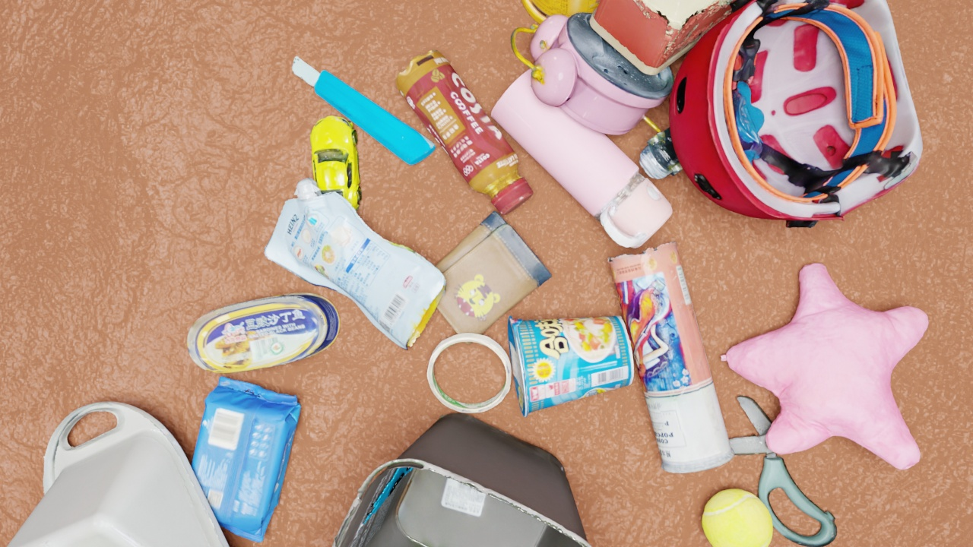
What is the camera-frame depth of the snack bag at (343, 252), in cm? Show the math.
Edge pixels: (281, 210), (433, 312)
True size across the view ≈ 18.5 cm
Size in pixels = √((433 - 281)² + (312 - 210)²) = 183 px
Focal length ≈ 700 px
Depth = focal length · true size / size in pixels = 700 · 18.5 / 183 = 70.8 cm
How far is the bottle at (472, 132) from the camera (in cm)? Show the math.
Edge pixels: (411, 59), (520, 205)
True size across the view ≈ 18.3 cm
Size in pixels = √((520 - 411)² + (205 - 59)²) = 182 px
Depth = focal length · true size / size in pixels = 700 · 18.3 / 182 = 70.4 cm
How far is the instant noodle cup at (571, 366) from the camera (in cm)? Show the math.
Edge pixels: (511, 365), (634, 365)
True size across the view ≈ 12.0 cm
Size in pixels = 634 - 511 = 123 px
Depth = focal length · true size / size in pixels = 700 · 12.0 / 123 = 68.3 cm
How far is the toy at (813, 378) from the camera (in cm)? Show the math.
Edge pixels: (721, 356), (905, 355)
True size across the view ≈ 17.7 cm
Size in pixels = √((905 - 721)² + (356 - 355)²) = 184 px
Depth = focal length · true size / size in pixels = 700 · 17.7 / 184 = 67.3 cm
